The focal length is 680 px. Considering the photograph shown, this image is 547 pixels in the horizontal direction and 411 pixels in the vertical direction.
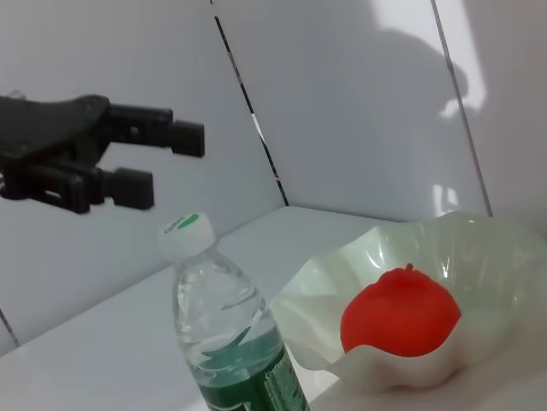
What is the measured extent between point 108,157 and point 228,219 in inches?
7.39

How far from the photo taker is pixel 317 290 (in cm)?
59.2

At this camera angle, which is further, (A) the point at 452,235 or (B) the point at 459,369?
(A) the point at 452,235

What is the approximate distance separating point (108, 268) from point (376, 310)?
521 millimetres

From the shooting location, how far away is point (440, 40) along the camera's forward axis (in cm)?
60.2

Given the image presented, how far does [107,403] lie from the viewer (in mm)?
628

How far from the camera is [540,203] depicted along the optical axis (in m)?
0.59

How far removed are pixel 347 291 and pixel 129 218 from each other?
15.97 inches

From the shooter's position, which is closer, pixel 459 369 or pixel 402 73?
pixel 459 369

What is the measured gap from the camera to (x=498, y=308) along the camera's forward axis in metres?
0.52

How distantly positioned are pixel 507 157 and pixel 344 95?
8.79 inches

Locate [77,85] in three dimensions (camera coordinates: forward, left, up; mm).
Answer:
(863, 239, 147)

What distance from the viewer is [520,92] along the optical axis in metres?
0.55

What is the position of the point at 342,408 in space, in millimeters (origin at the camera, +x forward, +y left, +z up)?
(490, -49, -146)

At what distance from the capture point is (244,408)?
16.27 inches

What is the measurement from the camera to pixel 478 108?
60.0 cm

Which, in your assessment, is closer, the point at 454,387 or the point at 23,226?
the point at 454,387

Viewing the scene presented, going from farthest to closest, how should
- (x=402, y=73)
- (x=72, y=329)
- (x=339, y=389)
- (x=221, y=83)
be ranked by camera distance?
1. (x=221, y=83)
2. (x=72, y=329)
3. (x=402, y=73)
4. (x=339, y=389)

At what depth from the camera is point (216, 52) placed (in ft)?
3.07

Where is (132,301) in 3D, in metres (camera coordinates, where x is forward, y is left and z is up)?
(0.859, 0.175, -0.119)

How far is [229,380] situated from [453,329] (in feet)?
0.47

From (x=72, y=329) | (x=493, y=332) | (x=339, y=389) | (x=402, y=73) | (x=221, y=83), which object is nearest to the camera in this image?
(x=493, y=332)

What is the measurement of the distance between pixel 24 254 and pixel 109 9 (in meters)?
0.32
